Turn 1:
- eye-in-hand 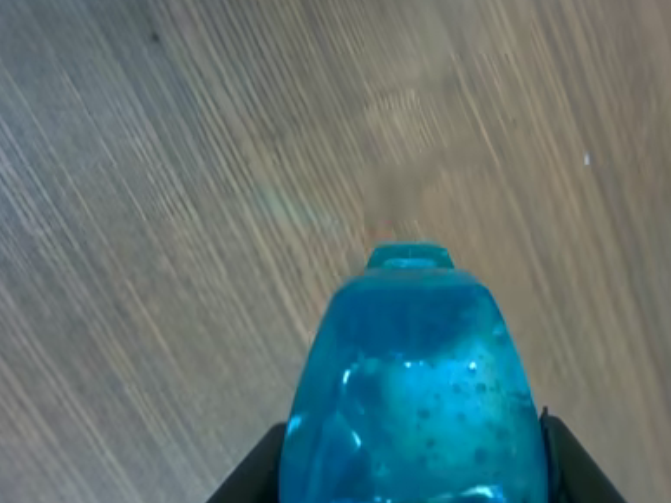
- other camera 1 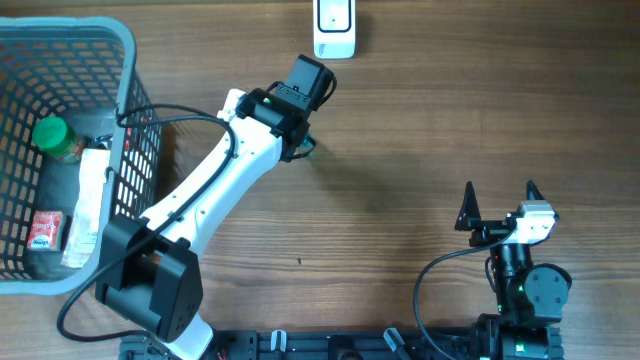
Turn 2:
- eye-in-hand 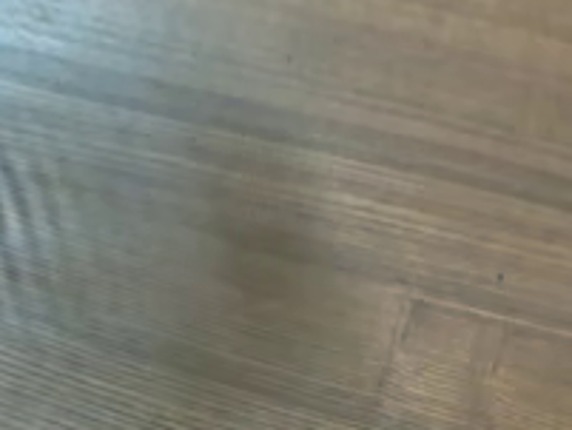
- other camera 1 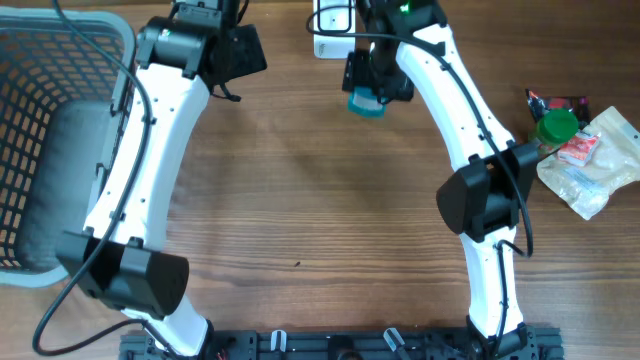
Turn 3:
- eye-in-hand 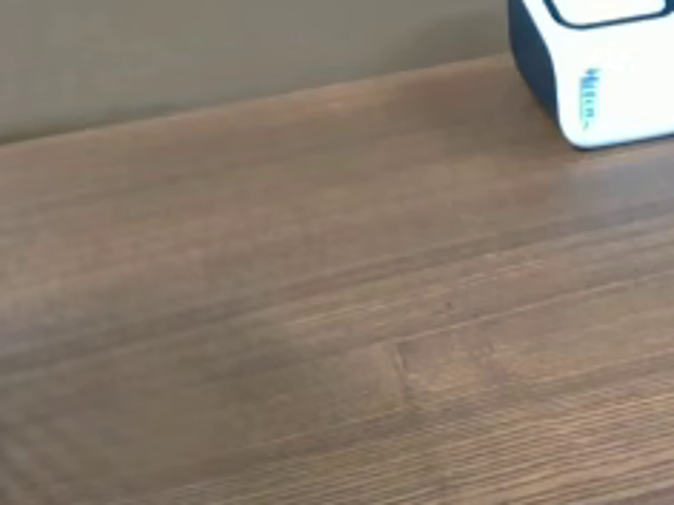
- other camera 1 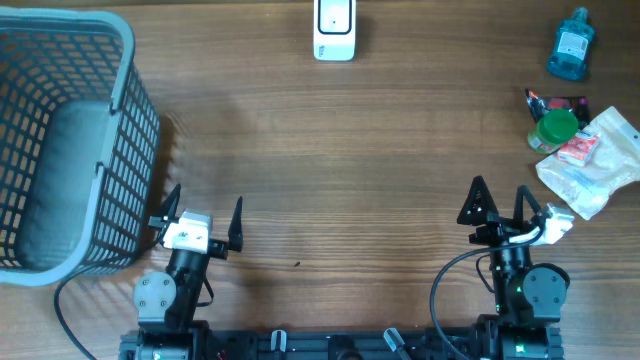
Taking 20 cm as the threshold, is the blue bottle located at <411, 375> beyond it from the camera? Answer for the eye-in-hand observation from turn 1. No.
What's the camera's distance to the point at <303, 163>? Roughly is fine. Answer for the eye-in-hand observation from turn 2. 36 cm.
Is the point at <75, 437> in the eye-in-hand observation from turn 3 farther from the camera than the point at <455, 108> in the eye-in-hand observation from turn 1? Yes.
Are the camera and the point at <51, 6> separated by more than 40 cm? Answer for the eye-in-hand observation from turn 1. No.
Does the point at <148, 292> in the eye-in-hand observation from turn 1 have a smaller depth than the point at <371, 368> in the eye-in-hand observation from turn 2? Yes.
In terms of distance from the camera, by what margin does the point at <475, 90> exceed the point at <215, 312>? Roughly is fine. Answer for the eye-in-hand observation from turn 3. 17 cm.
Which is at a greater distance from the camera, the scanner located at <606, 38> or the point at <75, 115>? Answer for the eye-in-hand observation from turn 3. The point at <75, 115>.
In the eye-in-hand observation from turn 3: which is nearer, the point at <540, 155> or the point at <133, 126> The point at <540, 155>.
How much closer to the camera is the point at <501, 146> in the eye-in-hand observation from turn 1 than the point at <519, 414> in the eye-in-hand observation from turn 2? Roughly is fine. 10 cm.
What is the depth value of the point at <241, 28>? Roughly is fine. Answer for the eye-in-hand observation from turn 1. 21 cm.
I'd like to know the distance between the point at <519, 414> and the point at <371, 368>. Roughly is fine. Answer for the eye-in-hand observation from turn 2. 6 cm.
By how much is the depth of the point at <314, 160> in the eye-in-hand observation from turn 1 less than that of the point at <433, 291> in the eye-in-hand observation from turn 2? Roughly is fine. 12 cm.
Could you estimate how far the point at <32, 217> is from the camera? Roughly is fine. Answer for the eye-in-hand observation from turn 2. 36 cm.
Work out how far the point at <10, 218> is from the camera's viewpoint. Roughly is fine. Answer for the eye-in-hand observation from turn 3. 53 cm.
